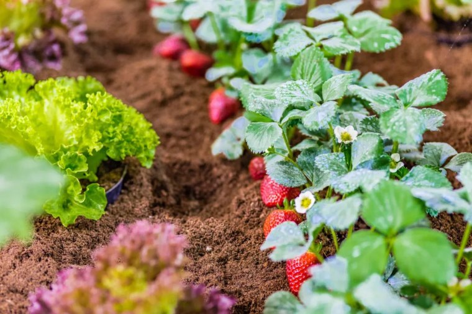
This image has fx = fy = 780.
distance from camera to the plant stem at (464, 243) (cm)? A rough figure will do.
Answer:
57 cm
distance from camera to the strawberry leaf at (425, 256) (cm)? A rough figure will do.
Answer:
53 cm
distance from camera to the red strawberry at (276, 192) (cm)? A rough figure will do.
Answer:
74 cm
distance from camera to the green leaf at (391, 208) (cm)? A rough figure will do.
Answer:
55 cm
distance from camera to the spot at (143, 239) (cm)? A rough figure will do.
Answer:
55 cm
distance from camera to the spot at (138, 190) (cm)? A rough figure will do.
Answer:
78 cm
